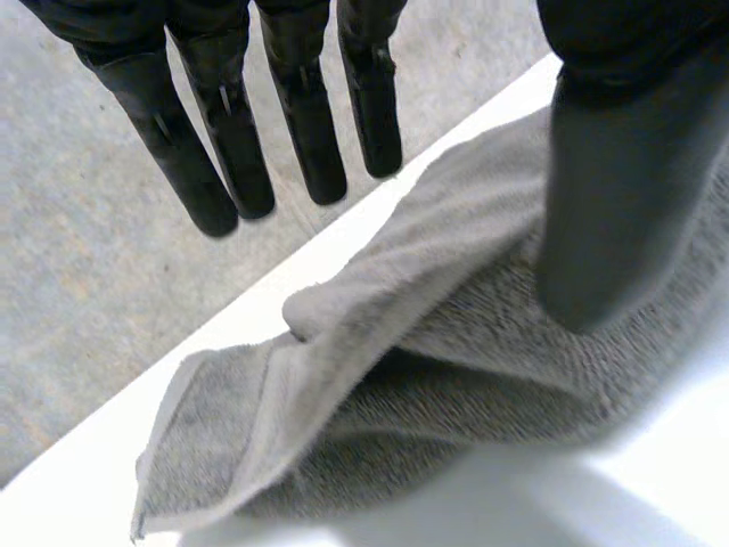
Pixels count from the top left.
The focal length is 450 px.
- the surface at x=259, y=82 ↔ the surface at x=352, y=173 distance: 19.9 cm
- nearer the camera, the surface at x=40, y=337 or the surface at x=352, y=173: the surface at x=40, y=337
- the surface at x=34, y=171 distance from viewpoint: 56.7 cm
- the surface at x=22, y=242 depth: 57.1 cm
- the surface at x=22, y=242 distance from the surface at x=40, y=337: 12.8 cm
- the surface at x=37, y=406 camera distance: 59.9 cm
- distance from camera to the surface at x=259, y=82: 66.6 cm
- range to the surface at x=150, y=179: 62.2 cm
